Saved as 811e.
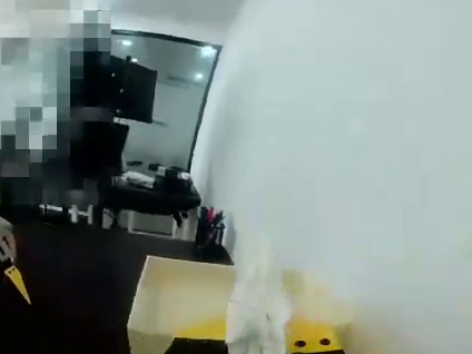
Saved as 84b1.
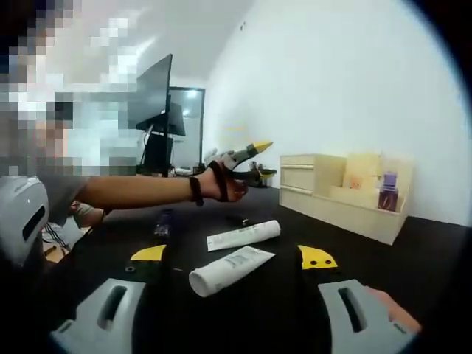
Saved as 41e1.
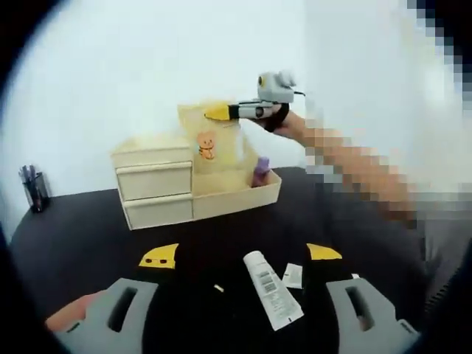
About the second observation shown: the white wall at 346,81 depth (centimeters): 35.6
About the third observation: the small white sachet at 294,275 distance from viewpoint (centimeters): 18.1
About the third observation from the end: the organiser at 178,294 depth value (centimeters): 21.3
